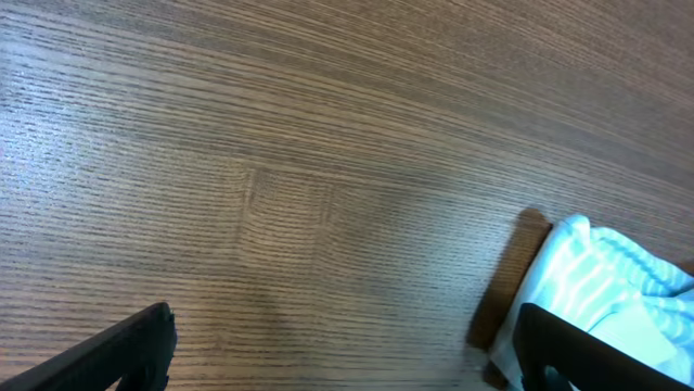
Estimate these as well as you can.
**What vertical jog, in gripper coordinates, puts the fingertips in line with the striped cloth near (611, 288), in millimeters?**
Down: 67 mm

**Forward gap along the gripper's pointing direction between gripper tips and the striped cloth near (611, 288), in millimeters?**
90 mm

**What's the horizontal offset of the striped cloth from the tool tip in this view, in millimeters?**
Right: 156 mm

